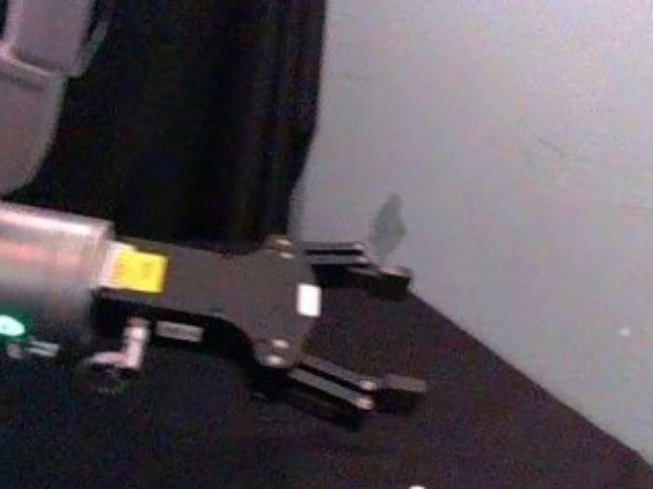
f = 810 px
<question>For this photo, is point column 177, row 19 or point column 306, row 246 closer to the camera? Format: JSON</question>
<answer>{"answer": "point column 306, row 246"}</answer>
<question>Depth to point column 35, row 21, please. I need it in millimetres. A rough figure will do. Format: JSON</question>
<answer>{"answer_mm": 269}</answer>
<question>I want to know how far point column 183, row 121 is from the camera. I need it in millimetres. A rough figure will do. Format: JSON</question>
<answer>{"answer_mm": 991}</answer>
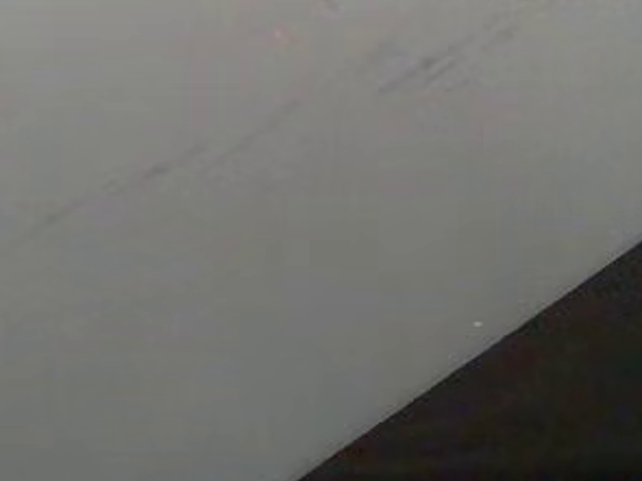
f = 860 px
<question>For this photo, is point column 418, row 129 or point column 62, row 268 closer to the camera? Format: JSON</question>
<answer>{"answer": "point column 62, row 268"}</answer>
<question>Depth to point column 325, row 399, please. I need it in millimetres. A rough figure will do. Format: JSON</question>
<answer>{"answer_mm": 377}</answer>
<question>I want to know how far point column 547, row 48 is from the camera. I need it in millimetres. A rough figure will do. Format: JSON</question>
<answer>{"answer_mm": 457}</answer>
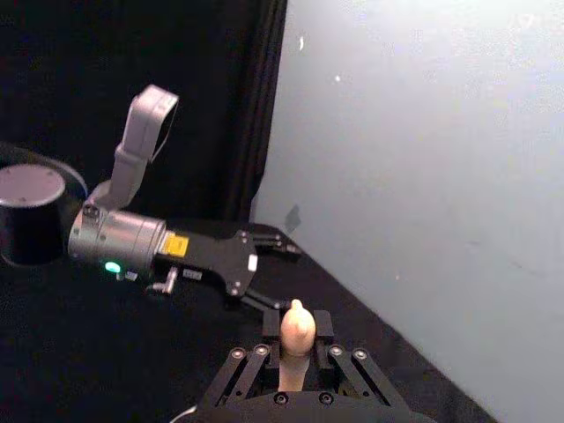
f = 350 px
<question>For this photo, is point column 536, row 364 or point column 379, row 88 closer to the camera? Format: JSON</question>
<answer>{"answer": "point column 536, row 364"}</answer>
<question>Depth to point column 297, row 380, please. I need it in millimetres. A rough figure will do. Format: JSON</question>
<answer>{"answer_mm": 158}</answer>
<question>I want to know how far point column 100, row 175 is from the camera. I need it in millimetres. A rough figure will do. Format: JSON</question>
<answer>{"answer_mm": 866}</answer>
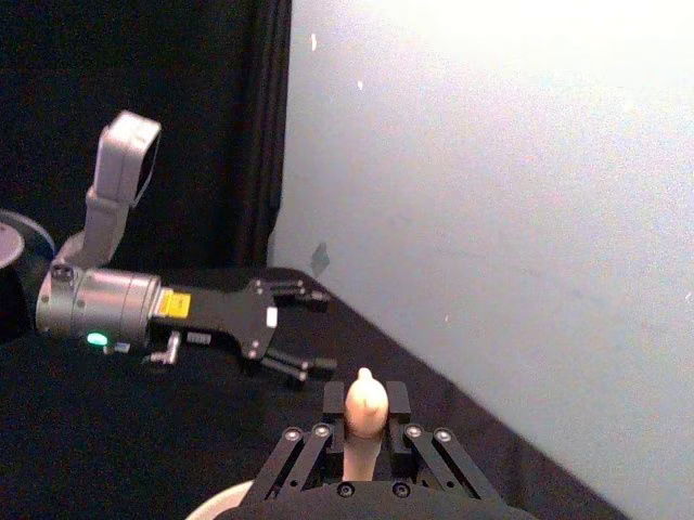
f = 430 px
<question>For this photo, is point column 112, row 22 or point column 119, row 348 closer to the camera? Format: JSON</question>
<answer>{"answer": "point column 119, row 348"}</answer>
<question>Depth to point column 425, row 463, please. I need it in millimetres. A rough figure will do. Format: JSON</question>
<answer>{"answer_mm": 123}</answer>
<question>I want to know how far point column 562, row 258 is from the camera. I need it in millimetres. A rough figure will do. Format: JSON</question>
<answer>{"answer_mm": 439}</answer>
